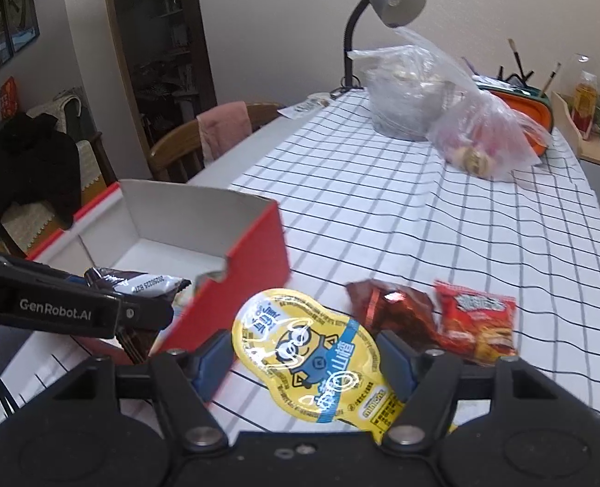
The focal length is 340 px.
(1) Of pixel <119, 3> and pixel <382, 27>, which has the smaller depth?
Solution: pixel <382, 27>
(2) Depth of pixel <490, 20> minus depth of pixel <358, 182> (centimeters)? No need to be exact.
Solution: 16
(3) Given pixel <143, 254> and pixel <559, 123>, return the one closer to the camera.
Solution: pixel <143, 254>
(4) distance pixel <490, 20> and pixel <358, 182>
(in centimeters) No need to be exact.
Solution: 74
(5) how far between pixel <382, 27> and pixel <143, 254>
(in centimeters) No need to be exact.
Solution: 95
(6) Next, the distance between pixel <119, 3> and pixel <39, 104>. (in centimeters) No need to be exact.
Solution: 143
